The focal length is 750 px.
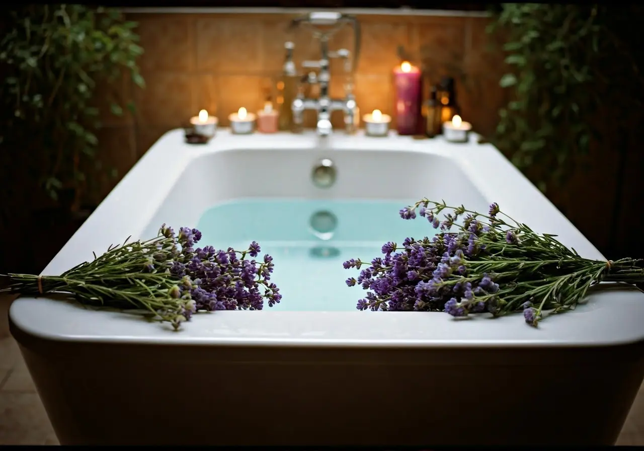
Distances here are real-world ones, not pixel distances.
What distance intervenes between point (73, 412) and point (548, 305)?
2.46ft

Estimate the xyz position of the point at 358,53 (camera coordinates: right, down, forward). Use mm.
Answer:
(130, -616, 2676)

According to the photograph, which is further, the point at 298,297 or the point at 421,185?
the point at 421,185

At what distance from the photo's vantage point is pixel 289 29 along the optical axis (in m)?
2.67

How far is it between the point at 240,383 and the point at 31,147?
178cm

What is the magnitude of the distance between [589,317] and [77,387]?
0.78m

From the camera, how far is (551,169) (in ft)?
8.92

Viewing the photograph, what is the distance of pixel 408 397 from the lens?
109 centimetres

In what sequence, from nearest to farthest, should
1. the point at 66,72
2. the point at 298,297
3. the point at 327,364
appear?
the point at 327,364
the point at 298,297
the point at 66,72

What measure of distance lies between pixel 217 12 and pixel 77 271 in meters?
1.71

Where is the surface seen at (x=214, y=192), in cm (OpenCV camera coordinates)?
(-37, -11, 255)

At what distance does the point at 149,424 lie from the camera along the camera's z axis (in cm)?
112

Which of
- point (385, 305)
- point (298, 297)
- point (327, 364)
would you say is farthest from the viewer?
point (298, 297)

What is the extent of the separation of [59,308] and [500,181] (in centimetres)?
130

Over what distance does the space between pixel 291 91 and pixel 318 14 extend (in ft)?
0.96

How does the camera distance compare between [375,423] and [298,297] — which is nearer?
[375,423]

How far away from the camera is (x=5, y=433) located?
1.87m

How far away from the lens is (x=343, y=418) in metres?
1.11

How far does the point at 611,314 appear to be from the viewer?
3.80 feet

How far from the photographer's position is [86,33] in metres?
2.52

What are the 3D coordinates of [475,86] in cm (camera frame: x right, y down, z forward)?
(58, -53, 283)

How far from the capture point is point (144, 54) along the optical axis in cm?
276

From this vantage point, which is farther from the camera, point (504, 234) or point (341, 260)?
point (341, 260)
